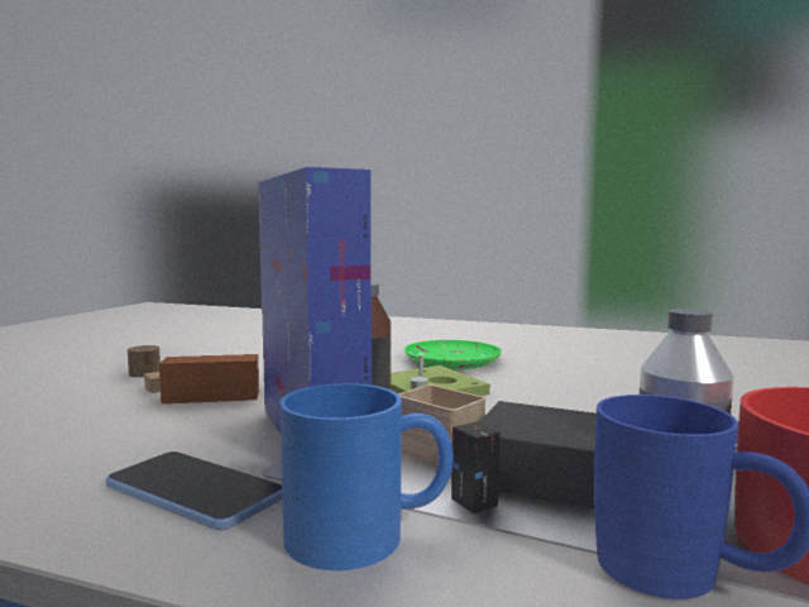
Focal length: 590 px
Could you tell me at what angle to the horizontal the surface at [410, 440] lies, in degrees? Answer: 90
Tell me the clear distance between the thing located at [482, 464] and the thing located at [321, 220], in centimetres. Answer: 8.6
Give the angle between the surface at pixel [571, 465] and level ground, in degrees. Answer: 90
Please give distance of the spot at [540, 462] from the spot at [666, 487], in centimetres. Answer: 13.8
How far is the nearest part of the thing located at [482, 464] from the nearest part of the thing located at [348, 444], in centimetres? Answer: 2.4
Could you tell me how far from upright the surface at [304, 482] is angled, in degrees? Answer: 0
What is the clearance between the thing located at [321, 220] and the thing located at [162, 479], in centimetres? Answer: 2.8
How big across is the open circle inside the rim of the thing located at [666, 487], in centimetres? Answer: 7.4
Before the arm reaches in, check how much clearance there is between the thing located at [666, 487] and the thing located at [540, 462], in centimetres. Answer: 3.6
